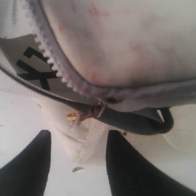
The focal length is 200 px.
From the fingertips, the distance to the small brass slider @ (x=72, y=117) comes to 0.048 metres.
